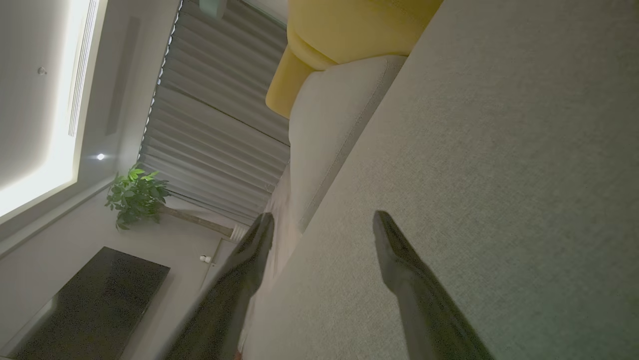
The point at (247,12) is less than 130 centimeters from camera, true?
no
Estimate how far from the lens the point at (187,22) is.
307.7 centimeters
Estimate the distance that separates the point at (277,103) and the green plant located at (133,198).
226.9 centimeters
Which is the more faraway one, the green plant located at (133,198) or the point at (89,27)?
the green plant located at (133,198)
